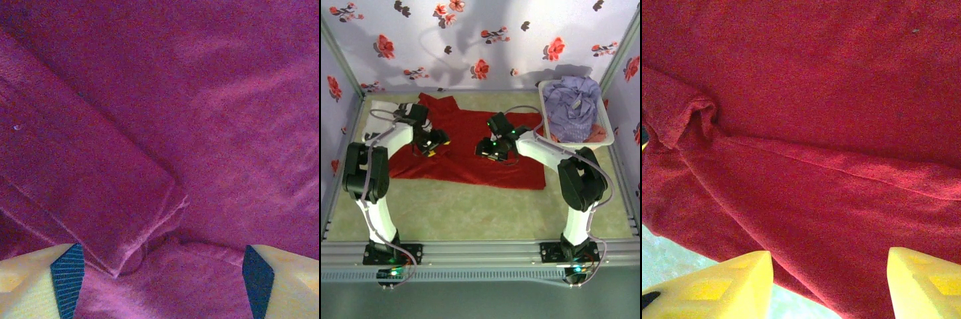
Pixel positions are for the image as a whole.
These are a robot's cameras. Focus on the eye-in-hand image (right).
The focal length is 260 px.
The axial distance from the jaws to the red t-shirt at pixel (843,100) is 9 cm.
